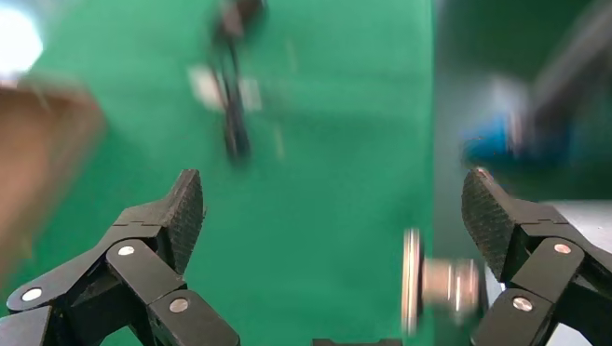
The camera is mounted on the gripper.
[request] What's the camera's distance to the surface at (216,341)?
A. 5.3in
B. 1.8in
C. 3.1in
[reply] C.
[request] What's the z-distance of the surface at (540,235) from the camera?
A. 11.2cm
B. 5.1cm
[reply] A.
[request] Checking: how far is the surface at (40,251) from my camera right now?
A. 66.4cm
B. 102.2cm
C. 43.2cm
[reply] C.
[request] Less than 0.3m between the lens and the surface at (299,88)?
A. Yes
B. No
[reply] B.
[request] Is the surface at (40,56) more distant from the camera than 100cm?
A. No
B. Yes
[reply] A.
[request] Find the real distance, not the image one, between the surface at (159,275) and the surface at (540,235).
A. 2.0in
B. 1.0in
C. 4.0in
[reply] C.
